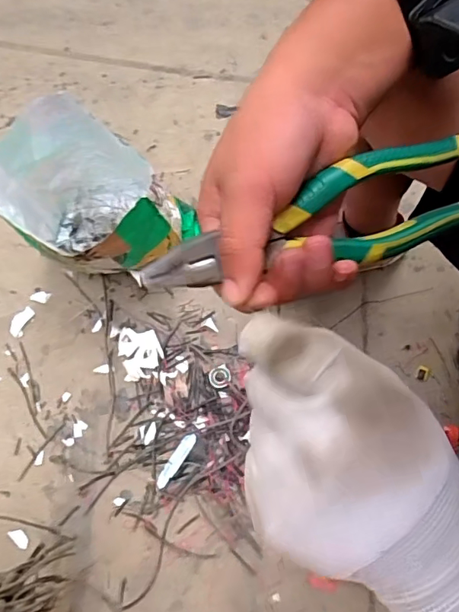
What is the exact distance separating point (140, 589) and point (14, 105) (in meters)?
0.926

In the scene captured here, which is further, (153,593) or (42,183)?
(42,183)

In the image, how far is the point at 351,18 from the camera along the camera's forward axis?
258 millimetres

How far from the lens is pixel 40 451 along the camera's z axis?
2.724 ft

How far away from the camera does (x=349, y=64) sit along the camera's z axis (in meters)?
0.254

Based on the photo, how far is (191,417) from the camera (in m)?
0.799

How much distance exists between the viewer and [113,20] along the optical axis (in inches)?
41.43

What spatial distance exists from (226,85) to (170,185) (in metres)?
0.238

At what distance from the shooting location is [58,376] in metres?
0.861

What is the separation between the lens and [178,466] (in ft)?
2.528

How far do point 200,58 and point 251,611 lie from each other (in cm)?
98.0

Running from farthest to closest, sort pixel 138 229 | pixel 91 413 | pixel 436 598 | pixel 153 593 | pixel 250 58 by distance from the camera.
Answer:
pixel 250 58 → pixel 91 413 → pixel 153 593 → pixel 138 229 → pixel 436 598

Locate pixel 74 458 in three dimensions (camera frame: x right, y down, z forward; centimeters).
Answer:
(-24.2, 24.1, 81.9)

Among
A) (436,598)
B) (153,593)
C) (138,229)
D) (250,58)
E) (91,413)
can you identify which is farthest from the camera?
(250,58)

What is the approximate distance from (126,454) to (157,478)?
67mm

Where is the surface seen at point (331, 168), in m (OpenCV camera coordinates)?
(0.056, -0.076, 0.260)

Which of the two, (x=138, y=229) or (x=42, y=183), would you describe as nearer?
(x=138, y=229)

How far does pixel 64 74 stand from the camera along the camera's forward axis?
3.365 feet

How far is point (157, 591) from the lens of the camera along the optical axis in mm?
746

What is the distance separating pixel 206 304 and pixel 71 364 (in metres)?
0.249

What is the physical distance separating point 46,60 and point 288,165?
3.316 feet

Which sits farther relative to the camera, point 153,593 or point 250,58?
point 250,58

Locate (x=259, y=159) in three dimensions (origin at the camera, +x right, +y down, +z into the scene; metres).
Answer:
(0.015, -0.070, 0.229)
